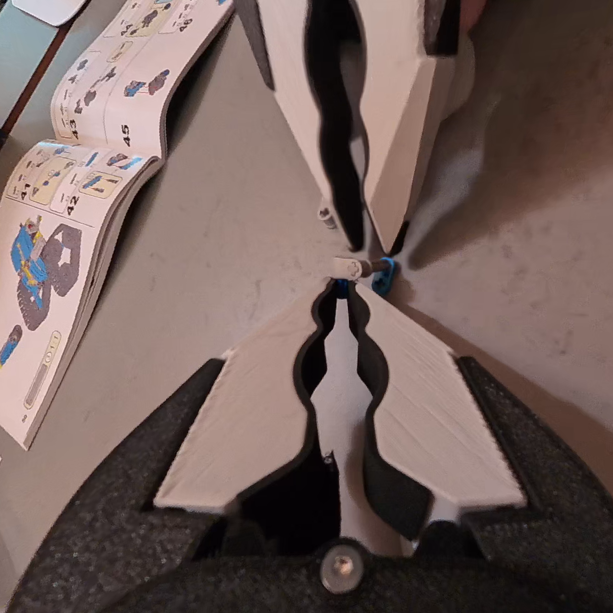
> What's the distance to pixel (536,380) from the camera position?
The depth is 11.9 cm.
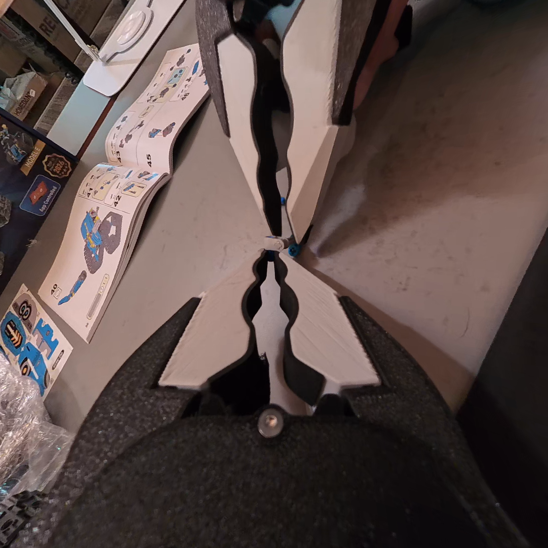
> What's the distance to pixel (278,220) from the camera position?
The depth is 14.8 cm.
